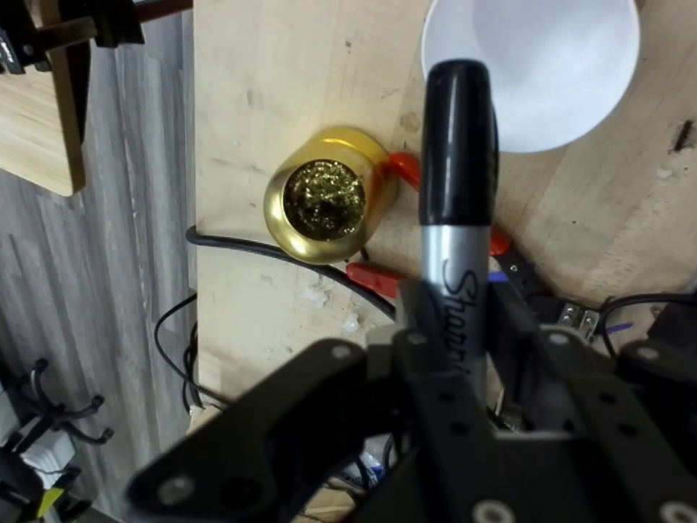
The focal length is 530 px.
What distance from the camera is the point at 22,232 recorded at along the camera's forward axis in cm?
247.8

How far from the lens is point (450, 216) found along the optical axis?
6.17 inches

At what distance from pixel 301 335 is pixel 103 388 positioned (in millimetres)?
3151

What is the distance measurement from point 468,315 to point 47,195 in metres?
2.451

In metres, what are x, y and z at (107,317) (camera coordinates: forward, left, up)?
(2.656, 1.184, -0.274)

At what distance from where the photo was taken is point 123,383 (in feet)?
10.002

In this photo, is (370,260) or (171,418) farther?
(171,418)

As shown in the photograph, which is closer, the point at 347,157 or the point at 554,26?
the point at 554,26

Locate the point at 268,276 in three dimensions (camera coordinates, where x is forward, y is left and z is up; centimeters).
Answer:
(43.7, 6.5, -1.2)

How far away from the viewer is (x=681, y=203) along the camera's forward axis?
0.274 meters

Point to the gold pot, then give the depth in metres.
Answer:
[374,163], 0.307 metres

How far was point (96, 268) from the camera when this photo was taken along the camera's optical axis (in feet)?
7.960

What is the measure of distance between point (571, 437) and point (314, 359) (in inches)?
2.09

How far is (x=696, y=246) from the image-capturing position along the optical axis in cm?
28.4

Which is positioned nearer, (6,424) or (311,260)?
(311,260)

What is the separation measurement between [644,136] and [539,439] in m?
0.222

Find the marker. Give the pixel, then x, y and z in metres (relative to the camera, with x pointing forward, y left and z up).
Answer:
(455, 250), at (0.157, -0.032, 0.003)

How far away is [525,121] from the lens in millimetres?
216

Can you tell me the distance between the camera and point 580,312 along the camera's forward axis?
32.5 centimetres

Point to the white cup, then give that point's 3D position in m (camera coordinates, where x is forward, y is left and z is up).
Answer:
(562, 73), at (0.248, -0.100, 0.088)
